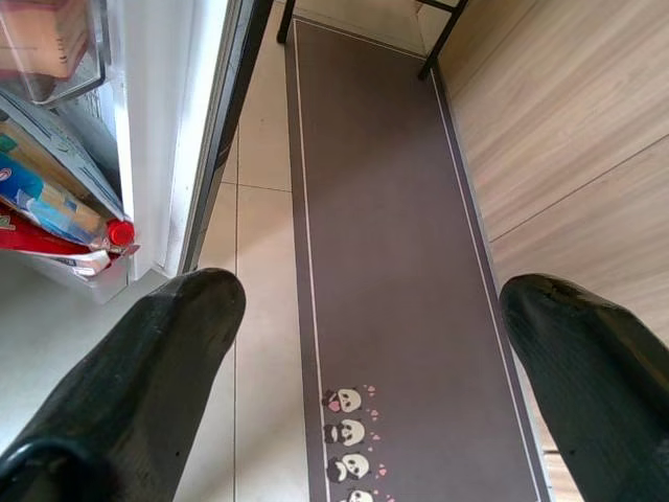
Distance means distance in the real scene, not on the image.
**Determine the distance from pixel (x=600, y=395) to pixel (x=390, y=483).**
30.5 inches

**Find the depth of pixel (x=312, y=413).**
28.5 inches

**Pixel (x=600, y=395) closer than 1 inch to the lens? (Y/N)**
N

**I'm checking: pixel (x=390, y=483) further than 40 inches from the camera? (Y/N)**
N

